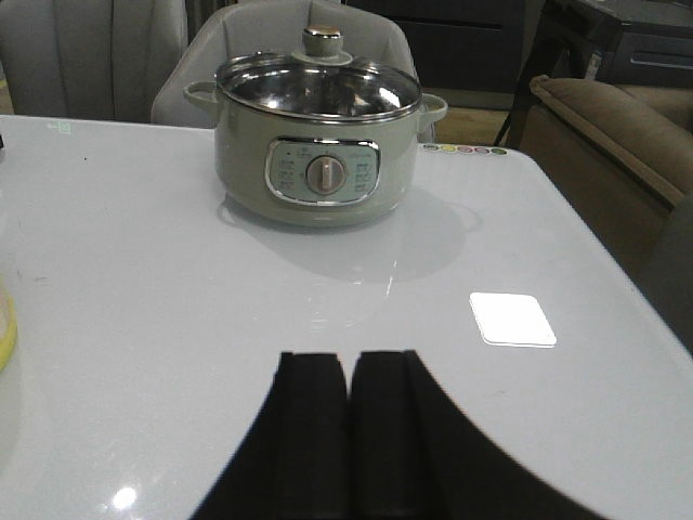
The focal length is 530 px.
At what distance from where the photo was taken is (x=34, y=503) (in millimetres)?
331

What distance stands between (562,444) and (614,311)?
200mm

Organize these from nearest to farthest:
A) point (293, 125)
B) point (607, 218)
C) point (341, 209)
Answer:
point (293, 125)
point (341, 209)
point (607, 218)

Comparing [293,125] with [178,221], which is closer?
[293,125]

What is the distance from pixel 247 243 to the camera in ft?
1.926

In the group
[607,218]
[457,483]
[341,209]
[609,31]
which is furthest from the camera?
[609,31]

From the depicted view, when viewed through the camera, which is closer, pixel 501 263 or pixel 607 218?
pixel 501 263

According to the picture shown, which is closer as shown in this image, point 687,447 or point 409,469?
point 409,469

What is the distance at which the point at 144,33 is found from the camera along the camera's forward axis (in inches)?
52.46

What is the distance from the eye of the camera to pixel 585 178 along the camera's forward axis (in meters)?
1.371

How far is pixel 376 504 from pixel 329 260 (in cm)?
49.5

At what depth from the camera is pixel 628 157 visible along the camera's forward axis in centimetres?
121.6

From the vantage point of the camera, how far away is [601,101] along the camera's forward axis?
1406 mm

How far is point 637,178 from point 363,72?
0.841 metres

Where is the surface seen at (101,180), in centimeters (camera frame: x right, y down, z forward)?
(-30.3, -8.4, 67.3)

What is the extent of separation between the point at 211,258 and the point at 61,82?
114.2cm

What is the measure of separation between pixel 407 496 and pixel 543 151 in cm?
165.8

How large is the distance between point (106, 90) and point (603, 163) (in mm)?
1291

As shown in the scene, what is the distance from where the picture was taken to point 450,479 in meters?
0.076

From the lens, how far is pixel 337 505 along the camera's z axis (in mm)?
78

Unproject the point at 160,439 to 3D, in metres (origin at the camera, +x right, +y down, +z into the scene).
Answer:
(-0.127, 0.134, 0.375)

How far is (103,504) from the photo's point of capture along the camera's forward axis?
1.098 ft

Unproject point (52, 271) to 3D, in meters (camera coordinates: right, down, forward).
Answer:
(-0.279, 0.023, 0.517)
